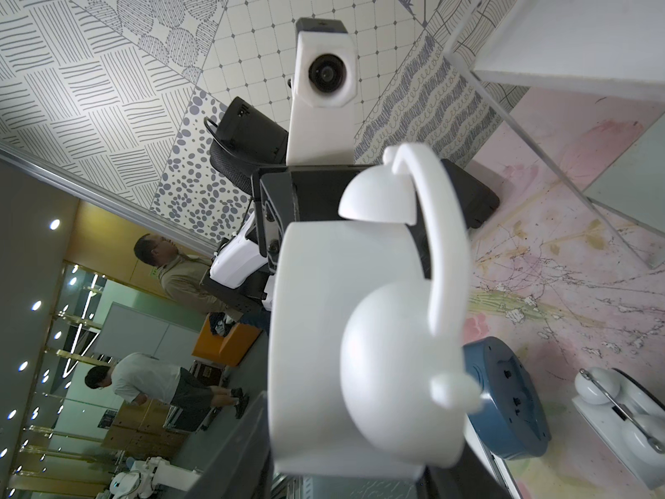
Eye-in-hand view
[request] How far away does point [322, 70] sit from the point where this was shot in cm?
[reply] Approx. 16.1 centimeters
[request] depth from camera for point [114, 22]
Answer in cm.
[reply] Approx. 51.6 centimeters
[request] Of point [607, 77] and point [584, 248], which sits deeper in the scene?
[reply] Point [584, 248]
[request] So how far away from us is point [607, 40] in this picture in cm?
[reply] Approx. 11.3 centimeters
